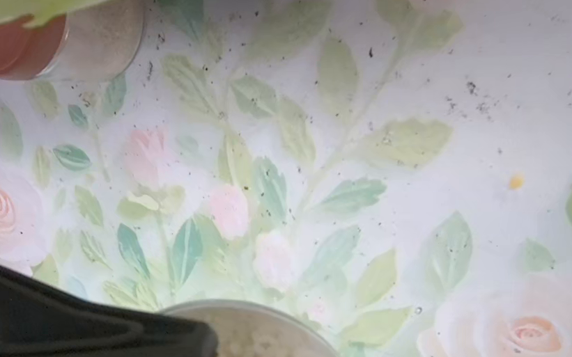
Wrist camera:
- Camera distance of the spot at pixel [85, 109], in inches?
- about 14.9 in
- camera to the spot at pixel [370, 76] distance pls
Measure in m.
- about 0.330 m
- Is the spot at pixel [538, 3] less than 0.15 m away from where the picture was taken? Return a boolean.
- false
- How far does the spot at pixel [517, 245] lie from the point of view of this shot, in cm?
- about 32.3 cm
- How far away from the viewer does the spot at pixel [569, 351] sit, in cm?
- about 32.4 cm
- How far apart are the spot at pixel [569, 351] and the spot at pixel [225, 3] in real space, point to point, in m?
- about 0.316 m
